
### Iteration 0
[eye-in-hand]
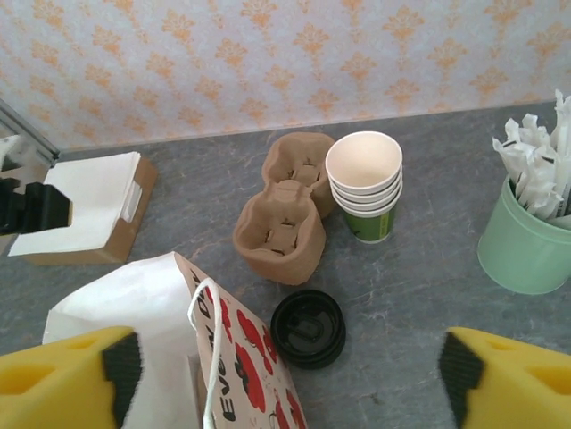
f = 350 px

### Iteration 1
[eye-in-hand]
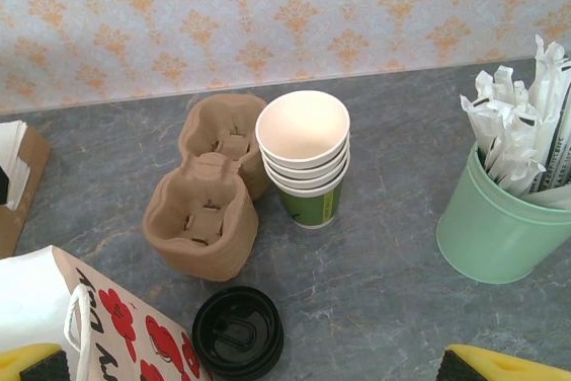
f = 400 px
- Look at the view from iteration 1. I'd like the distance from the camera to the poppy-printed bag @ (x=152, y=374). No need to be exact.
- 0.26 m
